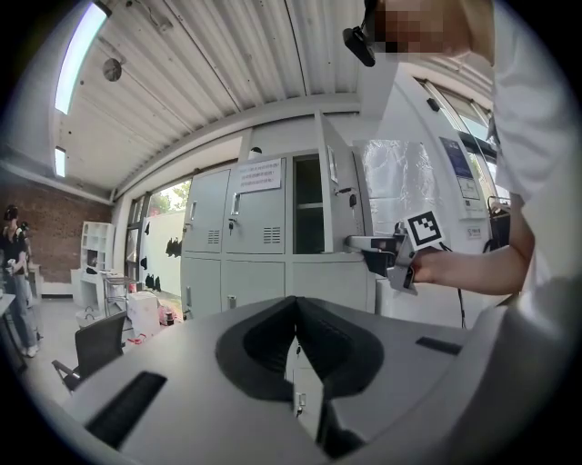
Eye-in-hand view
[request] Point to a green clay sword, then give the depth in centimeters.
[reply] No green clay sword visible
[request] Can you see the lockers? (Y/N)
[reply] Y
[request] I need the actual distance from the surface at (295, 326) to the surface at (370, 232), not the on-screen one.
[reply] About 45.0 centimetres
